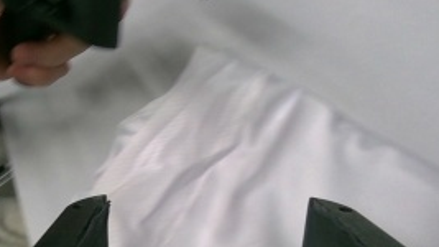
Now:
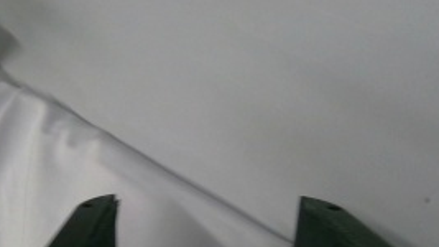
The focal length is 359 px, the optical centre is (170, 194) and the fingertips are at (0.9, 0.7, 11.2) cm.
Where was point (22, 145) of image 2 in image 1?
[305, 139]
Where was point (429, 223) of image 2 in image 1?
out of view
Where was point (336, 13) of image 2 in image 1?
out of view
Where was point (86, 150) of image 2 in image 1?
[381, 154]
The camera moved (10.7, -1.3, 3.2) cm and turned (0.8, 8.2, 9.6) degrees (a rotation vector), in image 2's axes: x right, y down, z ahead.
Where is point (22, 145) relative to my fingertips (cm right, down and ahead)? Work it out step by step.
Same point in image 1: (305, 139)
Lens distortion: small
With the camera's turn undone = (305, 139) rotated by (-0.8, -8.2, -9.6) degrees = (239, 130)
Shift in x = 239 - 22 = 217 px
Pixels from centre = 239 - 170 = 69 px
Depth = (focal length · move right - pixels from centre · move ahead) / shift = (359 · 10.7 - 69 · 3.2) / 217 = (3841.3 - 220.8) / 217 = 3620.5 / 217 = 16.7 cm
Right of the camera = (x - centre x) · depth / focal length = (22 - 170) · 16.7 / 359 = -6.9 cm
Down from the camera = (y - centre y) · depth / focal length = (145 - 194) · 16.7 / 359 = -2.3 cm
From the fingertips = (right, down, depth) - fingertips = (-6.9, -2.3, 16.7) - (0.9, 0.7, 11.2) = (-7.8, -3.0, 5.5) cm
Would closing now pinch that exact spot? no
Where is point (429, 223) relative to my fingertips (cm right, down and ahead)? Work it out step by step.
Same point in image 1: out of view, so can't triangulate
Depth by eye ≈ 9.9 cm
Right of the camera = (x - centre x) · depth / focal length = (429 - 170) · 9.9 / 359 = 7.1 cm
Down from the camera = (y - centre y) · depth / focal length = (223 - 194) · 9.9 / 359 = 0.8 cm
From the fingertips = (right, down, depth) - fingertips = (7.1, 0.8, 9.9) - (0.9, 0.7, 11.2) = (6.2, 0.1, -1.3) cm
Would closing now pinch that exact spot? no
